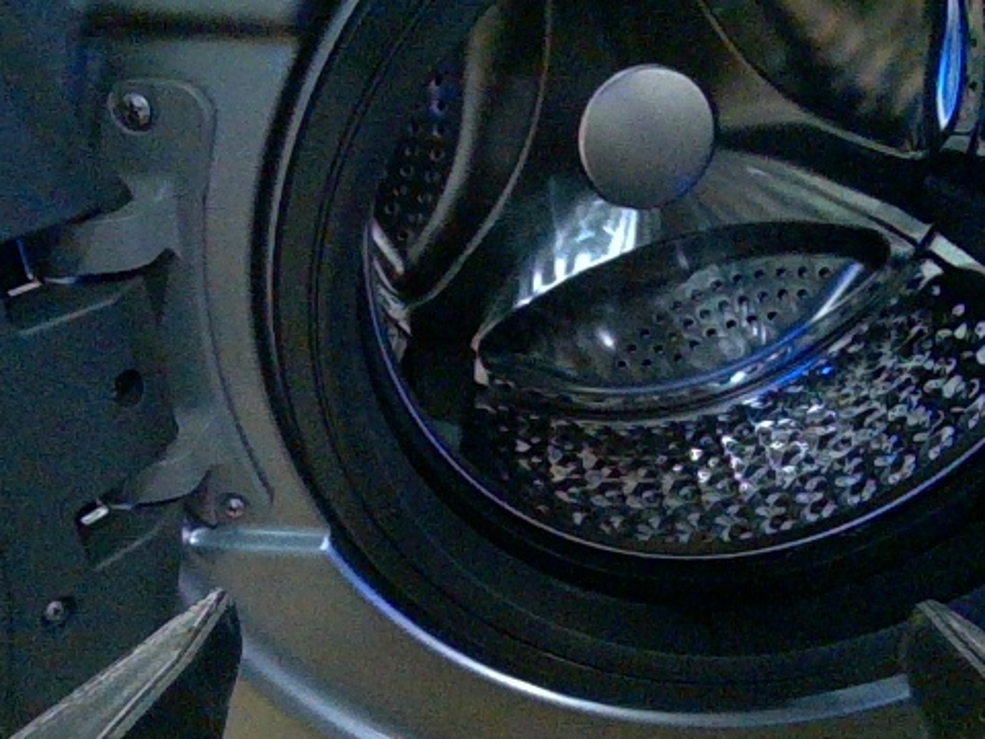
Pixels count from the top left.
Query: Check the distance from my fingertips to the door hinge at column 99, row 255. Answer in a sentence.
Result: The gap from the gripper tips to the door hinge at column 99, row 255 is around 0.205 meters.
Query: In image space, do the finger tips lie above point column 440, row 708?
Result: Yes.
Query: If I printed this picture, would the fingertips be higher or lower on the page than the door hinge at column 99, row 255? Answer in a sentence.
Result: In the picture, the fingertips appear lower than the door hinge at column 99, row 255.
